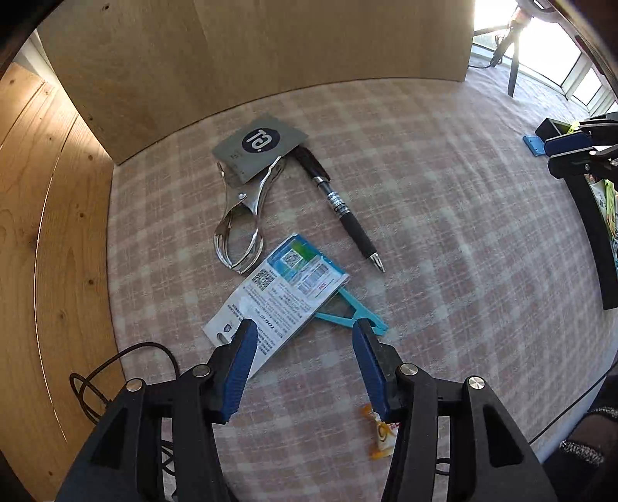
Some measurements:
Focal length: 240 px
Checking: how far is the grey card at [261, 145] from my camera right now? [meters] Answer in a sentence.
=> The camera is separated from the grey card at [261, 145] by 0.240 m.
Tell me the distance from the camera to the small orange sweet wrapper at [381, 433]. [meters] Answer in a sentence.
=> The small orange sweet wrapper at [381, 433] is at a depth of 0.159 m.
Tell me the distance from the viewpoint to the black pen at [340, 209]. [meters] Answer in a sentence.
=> Measured from the camera, the black pen at [340, 209] is 0.214 m away.
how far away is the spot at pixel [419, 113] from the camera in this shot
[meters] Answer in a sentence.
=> From the lens, the spot at pixel [419, 113] is about 0.244 m away.
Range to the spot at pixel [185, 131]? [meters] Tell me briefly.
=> The spot at pixel [185, 131] sits 0.281 m from the camera.
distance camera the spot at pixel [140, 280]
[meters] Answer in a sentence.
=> The range from the camera to the spot at pixel [140, 280] is 0.231 m.
